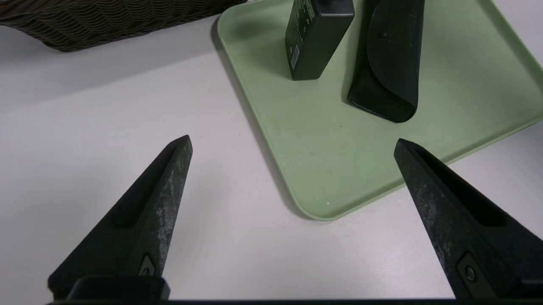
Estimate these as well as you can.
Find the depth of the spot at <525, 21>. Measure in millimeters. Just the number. 394
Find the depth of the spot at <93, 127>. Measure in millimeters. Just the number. 275
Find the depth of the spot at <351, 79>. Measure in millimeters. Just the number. 326
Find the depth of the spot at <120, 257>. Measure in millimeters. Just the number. 64
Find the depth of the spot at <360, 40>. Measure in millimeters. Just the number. 325
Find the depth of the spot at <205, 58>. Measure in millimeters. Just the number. 313
